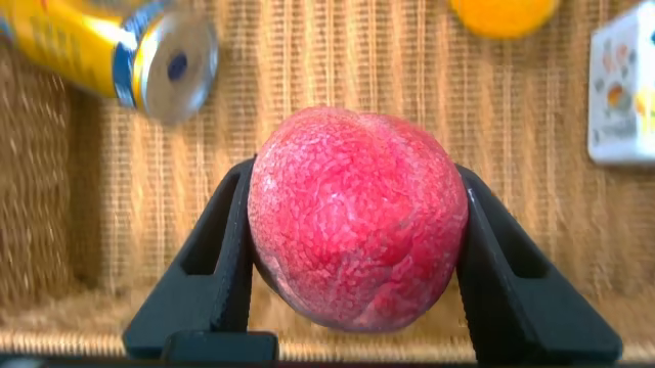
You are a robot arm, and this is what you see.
If x increases rightward in the image, is the image x of the pink-red peach minus the image x of the yellow fruit at pixel x=496, y=18 positive or negative? Negative
For a time-of-flight sensor at the lens, would the yellow fruit at pixel x=496, y=18 or the pink-red peach return its echo earlier? Answer the yellow fruit at pixel x=496, y=18 or the pink-red peach. The pink-red peach
Which would a tape measure from the camera show a smaller reading for, the yellow fruit at pixel x=496, y=18 or the pink-red peach? The pink-red peach
If the picture were rotated 90 degrees clockwise, would the yellow fruit at pixel x=496, y=18 appear below or above the pink-red peach? Below
